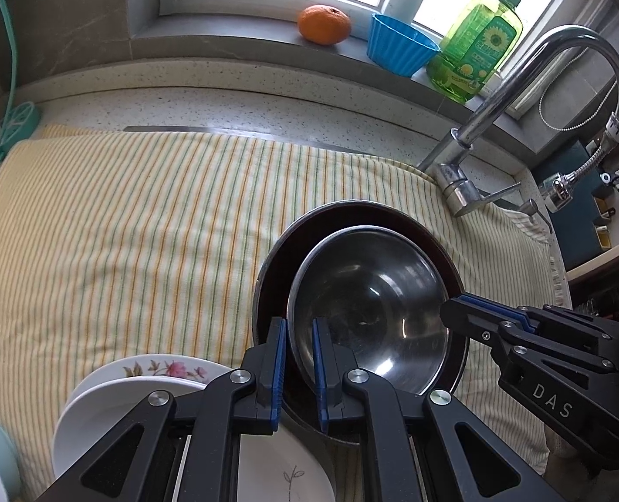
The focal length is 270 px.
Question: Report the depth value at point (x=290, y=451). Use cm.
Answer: 11.6 cm

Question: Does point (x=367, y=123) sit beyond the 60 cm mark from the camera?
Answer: no

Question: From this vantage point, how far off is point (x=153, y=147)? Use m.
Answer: 0.223 m

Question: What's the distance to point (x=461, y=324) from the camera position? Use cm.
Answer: 12.9 cm

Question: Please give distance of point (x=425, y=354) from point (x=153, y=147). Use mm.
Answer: 298 mm

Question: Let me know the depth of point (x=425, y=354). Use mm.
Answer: 154 mm

